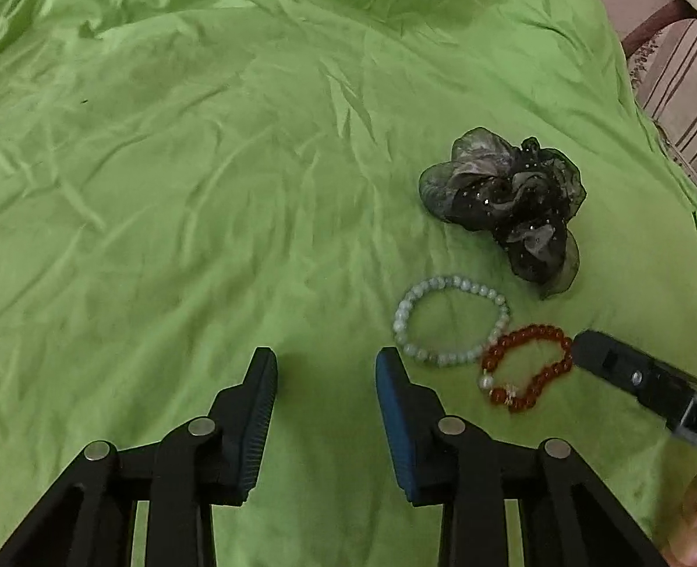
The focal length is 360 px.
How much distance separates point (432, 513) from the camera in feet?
0.383

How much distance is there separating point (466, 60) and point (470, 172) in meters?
0.220

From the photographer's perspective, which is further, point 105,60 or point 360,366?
point 105,60

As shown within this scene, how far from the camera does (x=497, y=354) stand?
0.528 ft

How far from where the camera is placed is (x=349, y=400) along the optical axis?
0.128 m

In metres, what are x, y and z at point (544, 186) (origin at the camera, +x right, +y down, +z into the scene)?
(0.099, -0.047, 0.156)

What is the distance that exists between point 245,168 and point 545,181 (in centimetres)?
15.2

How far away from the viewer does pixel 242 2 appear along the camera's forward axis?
0.735 feet

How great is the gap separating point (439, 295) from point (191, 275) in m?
0.113

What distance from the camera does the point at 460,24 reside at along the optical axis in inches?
11.81

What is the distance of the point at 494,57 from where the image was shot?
30.5 cm

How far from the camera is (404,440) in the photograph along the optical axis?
3.05 inches

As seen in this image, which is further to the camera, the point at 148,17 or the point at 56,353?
the point at 148,17

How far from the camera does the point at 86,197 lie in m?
0.135

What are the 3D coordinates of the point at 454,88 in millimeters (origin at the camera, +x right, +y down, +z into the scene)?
(98, -174, 280)

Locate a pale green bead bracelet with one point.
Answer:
[452,321]

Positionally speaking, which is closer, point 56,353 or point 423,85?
point 56,353

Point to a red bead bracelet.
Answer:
(527, 367)

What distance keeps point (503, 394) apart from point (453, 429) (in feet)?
0.294

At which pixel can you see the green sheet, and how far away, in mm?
(190, 155), 162 mm
